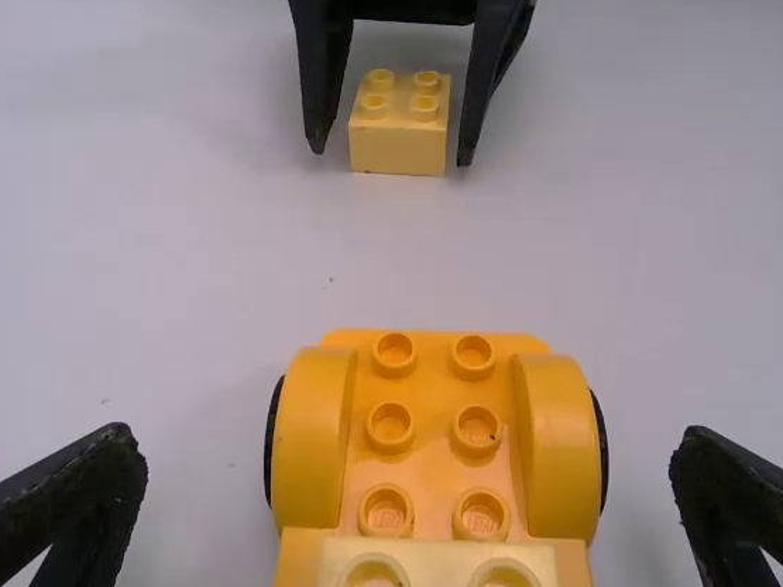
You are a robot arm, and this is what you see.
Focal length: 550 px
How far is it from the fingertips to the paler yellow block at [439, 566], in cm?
2.4

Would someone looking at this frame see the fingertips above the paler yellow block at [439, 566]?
yes

